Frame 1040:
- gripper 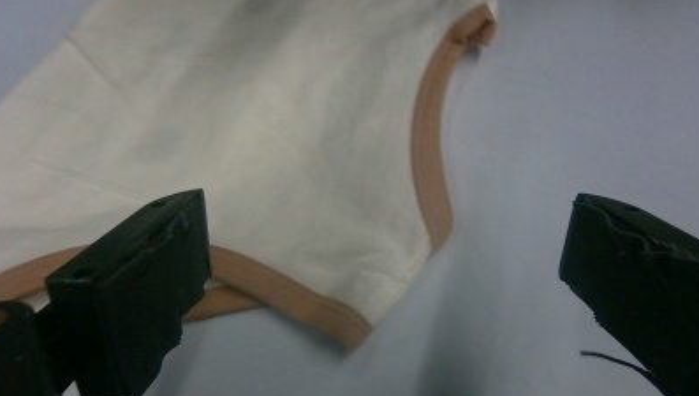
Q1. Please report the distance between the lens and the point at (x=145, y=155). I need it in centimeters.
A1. 18.1 cm.

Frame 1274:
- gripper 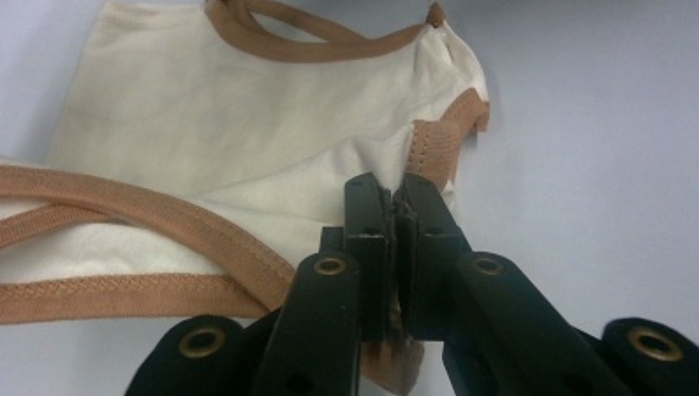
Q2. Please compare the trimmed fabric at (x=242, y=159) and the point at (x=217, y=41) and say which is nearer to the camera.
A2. The trimmed fabric at (x=242, y=159).

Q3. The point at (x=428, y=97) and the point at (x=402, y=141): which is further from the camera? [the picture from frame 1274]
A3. The point at (x=428, y=97).

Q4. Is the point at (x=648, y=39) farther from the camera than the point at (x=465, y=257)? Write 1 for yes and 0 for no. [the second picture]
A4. 1

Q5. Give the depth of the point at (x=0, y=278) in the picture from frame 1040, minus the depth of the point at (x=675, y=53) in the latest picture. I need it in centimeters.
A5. -2.2 cm.

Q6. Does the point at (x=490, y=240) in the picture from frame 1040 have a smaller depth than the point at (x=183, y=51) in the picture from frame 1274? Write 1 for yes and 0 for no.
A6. 1

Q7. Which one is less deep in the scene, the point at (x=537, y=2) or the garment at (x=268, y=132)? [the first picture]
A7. The garment at (x=268, y=132).

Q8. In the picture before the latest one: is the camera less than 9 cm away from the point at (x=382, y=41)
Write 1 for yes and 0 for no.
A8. 0

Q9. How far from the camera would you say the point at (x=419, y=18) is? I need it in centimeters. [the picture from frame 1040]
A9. 21.0 cm.

